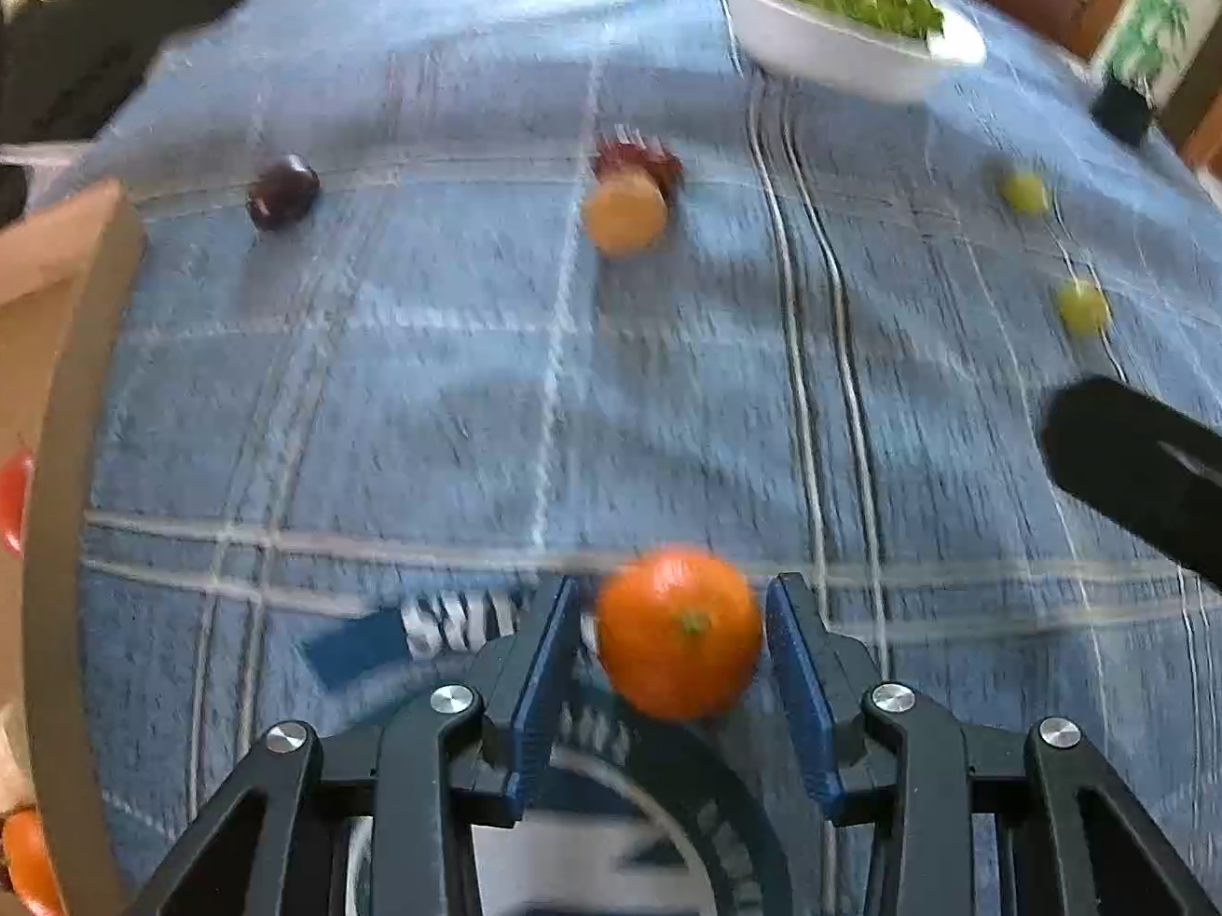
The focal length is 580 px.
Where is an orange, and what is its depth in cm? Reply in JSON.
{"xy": [679, 632], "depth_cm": 9.9}
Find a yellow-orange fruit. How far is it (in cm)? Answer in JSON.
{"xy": [625, 212], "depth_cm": 16.2}
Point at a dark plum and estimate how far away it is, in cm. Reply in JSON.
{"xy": [281, 191], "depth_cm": 15.6}
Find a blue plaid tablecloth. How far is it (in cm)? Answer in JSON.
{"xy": [700, 389], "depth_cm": 15.5}
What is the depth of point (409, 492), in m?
0.13
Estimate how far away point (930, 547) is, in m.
0.14
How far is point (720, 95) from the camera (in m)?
0.21
